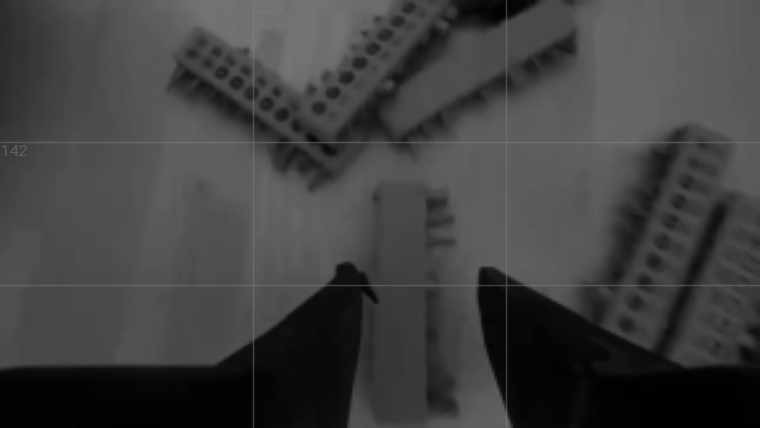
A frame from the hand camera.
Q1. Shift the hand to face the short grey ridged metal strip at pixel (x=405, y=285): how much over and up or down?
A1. Left 0.1 inches; down 0.6 inches

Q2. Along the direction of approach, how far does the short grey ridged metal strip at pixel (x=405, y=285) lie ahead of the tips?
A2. 1.0 inches

